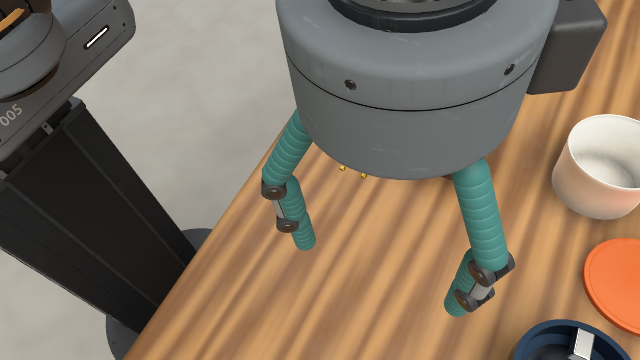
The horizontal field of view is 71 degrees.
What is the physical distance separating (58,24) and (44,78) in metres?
0.048

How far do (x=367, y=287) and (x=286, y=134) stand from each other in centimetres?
39.8

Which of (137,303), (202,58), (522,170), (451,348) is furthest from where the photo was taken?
(202,58)

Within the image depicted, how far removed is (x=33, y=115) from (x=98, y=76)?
187.6cm

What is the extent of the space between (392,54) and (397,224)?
506mm

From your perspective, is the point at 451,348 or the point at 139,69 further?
the point at 139,69

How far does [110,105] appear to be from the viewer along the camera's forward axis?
79.94 inches

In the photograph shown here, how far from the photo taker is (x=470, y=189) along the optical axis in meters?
0.190

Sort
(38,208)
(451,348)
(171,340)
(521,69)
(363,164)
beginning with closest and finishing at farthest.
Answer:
(521,69), (363,164), (451,348), (171,340), (38,208)

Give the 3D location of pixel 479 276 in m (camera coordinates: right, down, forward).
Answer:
(0.077, 0.047, 0.218)

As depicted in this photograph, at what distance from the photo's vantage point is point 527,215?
614mm

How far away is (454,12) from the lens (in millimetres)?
139

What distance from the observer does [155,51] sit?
221.4 cm

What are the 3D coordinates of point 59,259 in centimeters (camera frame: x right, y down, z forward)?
(-48.9, 14.9, 84.4)

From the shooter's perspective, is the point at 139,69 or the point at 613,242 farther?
the point at 139,69

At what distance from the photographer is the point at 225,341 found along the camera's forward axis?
56.1cm

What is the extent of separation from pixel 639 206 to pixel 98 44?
28.41 inches

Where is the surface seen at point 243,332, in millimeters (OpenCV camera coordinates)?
(-96, 192, 565)

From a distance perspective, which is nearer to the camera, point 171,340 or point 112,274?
point 171,340

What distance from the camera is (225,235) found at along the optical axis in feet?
2.118

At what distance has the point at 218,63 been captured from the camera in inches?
83.26

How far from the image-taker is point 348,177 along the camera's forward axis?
680 mm

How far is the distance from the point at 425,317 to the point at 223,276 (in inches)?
10.62
